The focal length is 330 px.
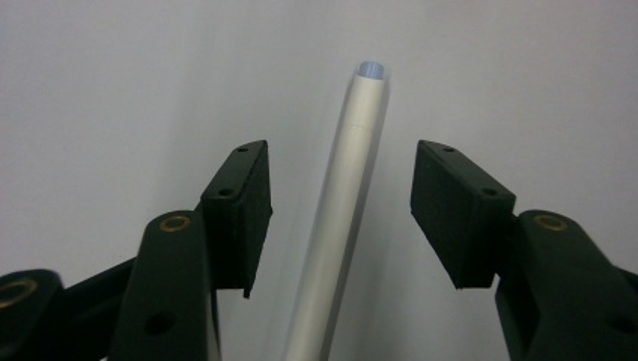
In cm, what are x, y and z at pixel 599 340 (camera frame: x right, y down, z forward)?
(4.0, 2.3, 4.7)

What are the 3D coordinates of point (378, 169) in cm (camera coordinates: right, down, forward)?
(2.6, -0.5, 14.1)

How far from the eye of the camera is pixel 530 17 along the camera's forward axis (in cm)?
14.0

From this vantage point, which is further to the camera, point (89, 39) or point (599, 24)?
point (89, 39)

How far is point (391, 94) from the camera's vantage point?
14.4 cm

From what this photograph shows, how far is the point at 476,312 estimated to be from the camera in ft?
0.43

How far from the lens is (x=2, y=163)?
16.4cm

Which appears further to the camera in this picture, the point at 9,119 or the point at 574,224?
the point at 9,119

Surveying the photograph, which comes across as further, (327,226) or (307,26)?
(307,26)

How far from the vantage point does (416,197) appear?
0.11 meters

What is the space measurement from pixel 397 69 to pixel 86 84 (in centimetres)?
15.3

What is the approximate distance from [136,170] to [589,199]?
0.647 feet

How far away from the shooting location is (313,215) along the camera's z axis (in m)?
0.14

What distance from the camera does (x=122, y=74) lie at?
0.16 meters

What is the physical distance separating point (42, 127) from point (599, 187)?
0.26 metres

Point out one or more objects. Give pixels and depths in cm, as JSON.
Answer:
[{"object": "slim white tube", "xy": [339, 218], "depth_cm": 13.1}]

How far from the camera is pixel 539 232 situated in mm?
71

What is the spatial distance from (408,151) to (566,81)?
71 millimetres
